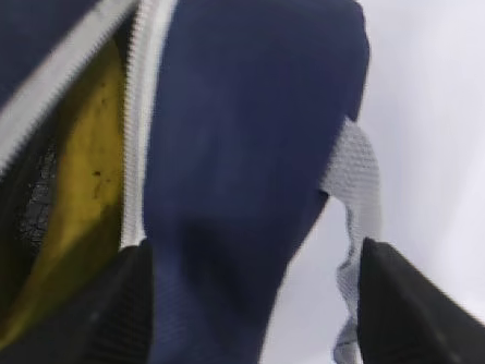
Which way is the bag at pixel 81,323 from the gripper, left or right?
From what I can see, left.
